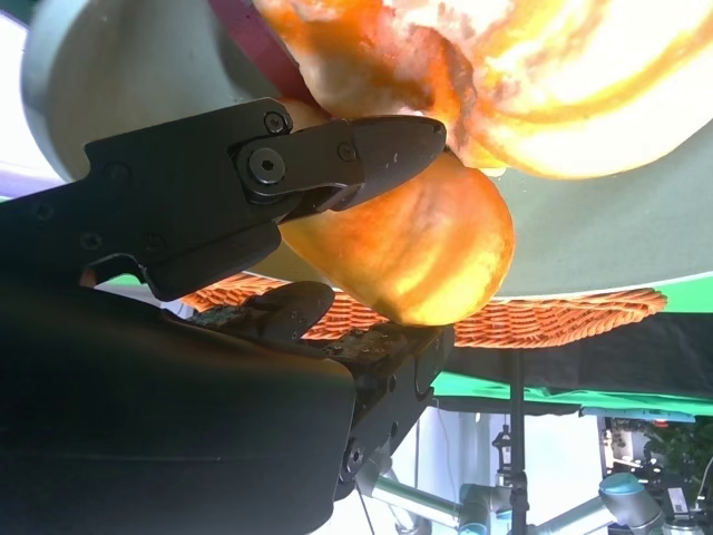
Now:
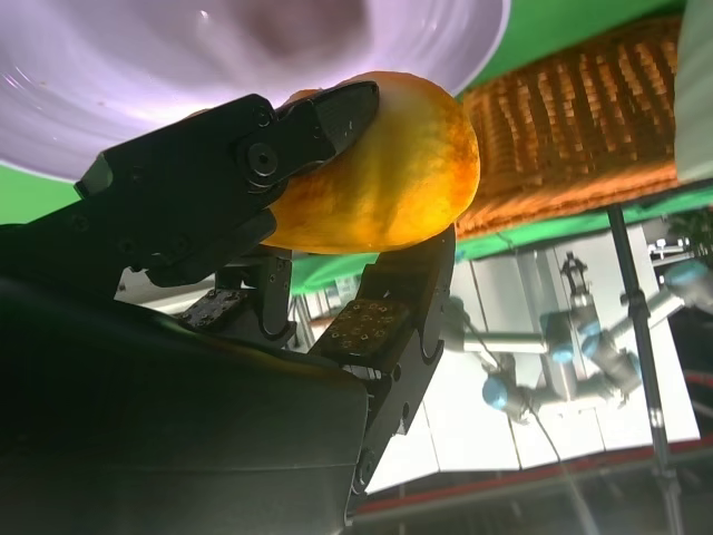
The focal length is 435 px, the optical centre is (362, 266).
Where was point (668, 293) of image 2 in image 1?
[601, 504]
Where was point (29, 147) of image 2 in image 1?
out of view
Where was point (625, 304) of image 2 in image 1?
[512, 488]
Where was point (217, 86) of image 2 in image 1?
out of view
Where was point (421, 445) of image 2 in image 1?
out of view
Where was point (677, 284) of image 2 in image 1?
[609, 496]
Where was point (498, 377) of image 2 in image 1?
out of view
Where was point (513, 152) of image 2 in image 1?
hidden
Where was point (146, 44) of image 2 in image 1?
out of view
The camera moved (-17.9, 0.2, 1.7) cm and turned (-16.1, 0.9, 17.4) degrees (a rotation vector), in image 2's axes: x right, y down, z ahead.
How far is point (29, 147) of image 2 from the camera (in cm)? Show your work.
Match in image 1: out of view, so can't triangulate
Depth: about 17.8 cm
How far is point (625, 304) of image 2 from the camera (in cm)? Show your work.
Match in image 1: (512, 488)
Lens distortion: small
Corrected for the turn = (512, 488) rotated by (16.1, -0.9, -17.4) degrees = (530, 303)
Disparity in x = 530 - 625 = -95 px
Pixels from centre = 530 - 362 = 168 px
Depth = (focal length * move right - pixels from centre * move ahead) / disparity = (435 * (-17.9) - 168 * 1.7) / (-95) = (-7786.5 - 285.6) / (-95) = -8072.1 / (-95) = 85.0 cm
